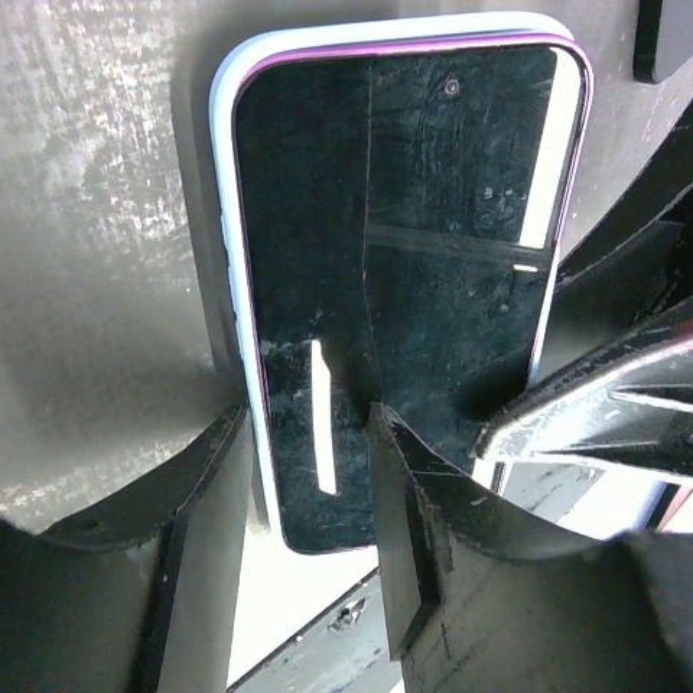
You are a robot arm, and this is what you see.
Question: Determine the axial distance between the fingertips and the phone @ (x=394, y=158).
(A) 0.094 m
(B) 0.046 m
(C) 0.022 m
(D) 0.192 m
Answer: C

Question: Should the TCP slide left or right to align with the phone?
(A) left
(B) right
Answer: B

